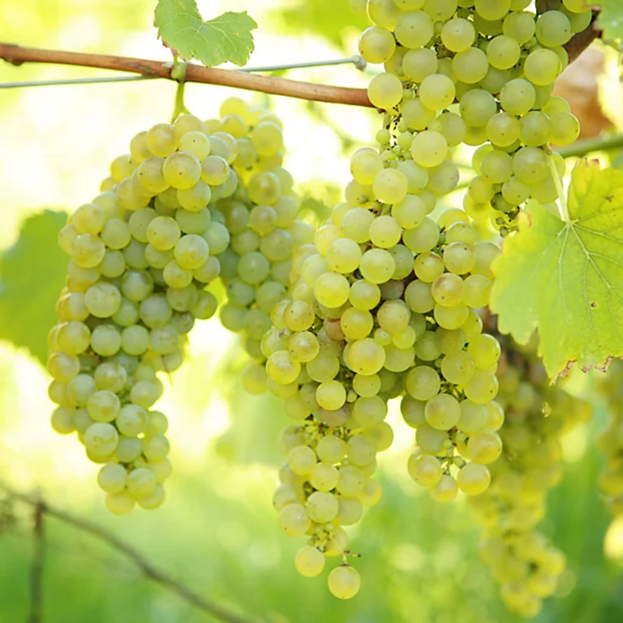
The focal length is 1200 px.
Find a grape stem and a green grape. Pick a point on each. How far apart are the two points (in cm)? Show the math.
Grape stem: at (181, 86), depth: about 54.7 cm
Green grape: at (518, 96), depth: about 46.9 cm
Difference in the image plane: about 14.2 cm
Depth difference = 54.7 - 46.9 = 7.8 cm
Distance = sqrt(difference in the image plane^2 + depth difference^2) = sqrt(14.2^2 + 7.8^2) = 16.2 cm
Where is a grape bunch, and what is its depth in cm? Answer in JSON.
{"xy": [382, 353], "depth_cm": 46.6}
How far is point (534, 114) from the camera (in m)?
0.475
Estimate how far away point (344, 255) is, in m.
0.465
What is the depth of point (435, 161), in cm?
46.6
